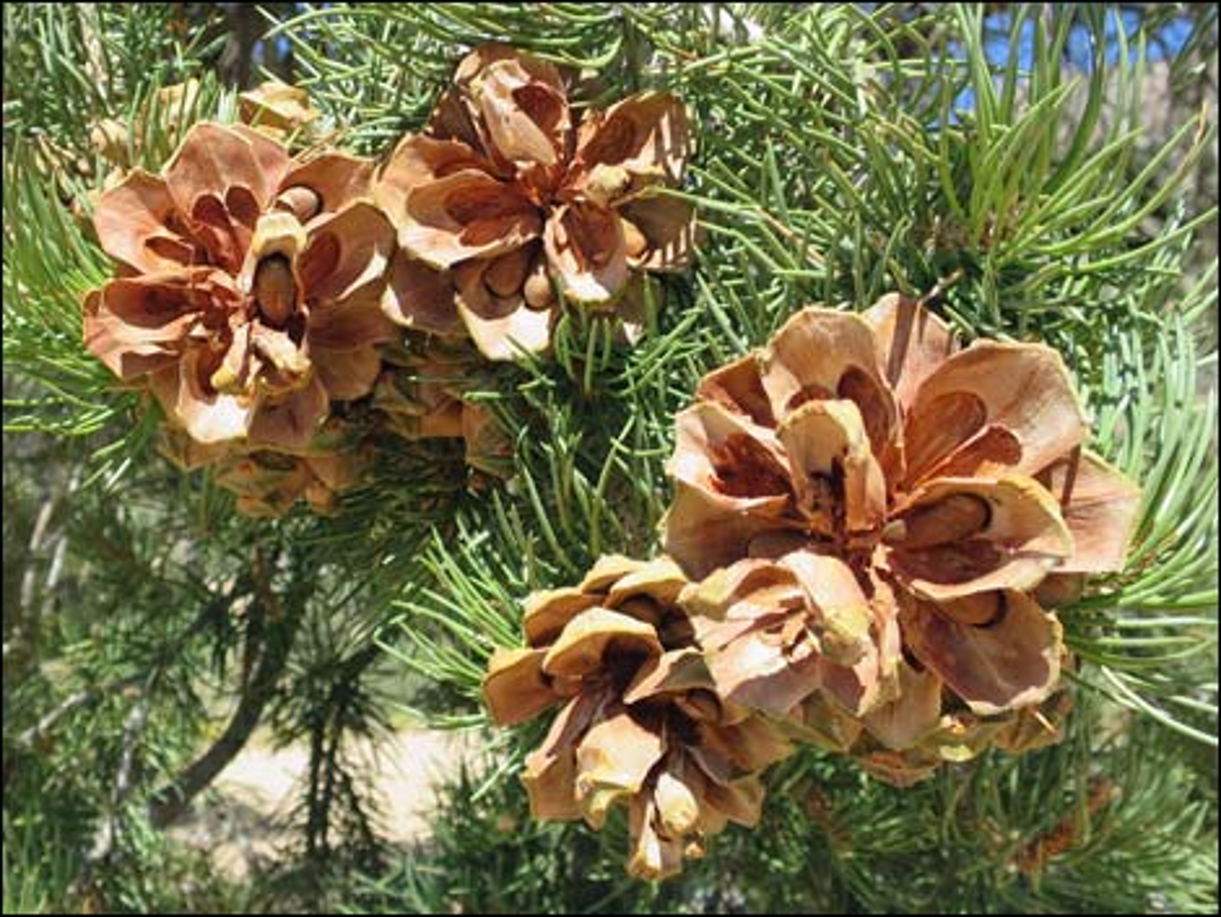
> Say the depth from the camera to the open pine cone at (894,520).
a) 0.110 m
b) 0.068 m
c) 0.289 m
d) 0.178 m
c
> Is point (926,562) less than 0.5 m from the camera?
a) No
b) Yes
b
